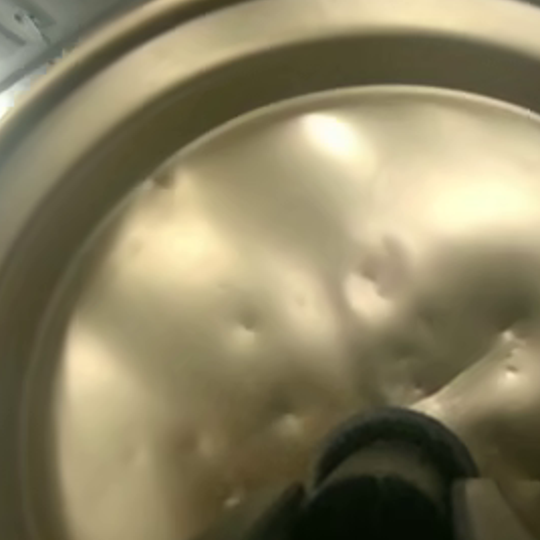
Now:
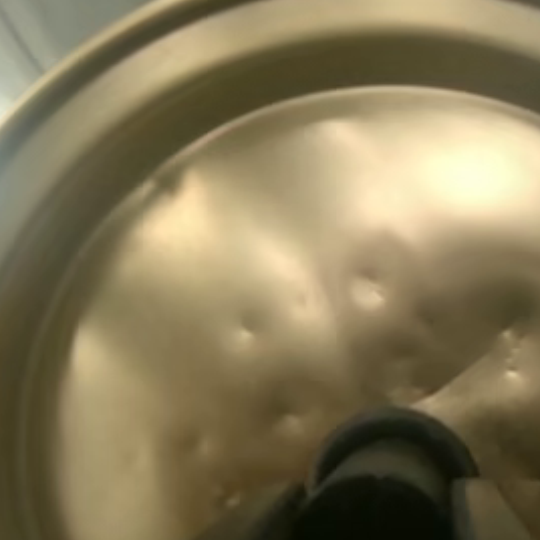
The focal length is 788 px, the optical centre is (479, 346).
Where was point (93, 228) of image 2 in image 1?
moved
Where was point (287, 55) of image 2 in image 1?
moved
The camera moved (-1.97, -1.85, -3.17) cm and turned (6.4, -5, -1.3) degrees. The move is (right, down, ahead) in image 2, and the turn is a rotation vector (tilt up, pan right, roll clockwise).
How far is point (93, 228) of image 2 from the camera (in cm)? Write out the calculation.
In image 1: it moved, so can't triangulate
Depth by eye: about 14.8 cm
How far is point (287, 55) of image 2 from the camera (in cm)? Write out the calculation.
In image 1: it moved, so can't triangulate
Depth by eye: about 14.3 cm
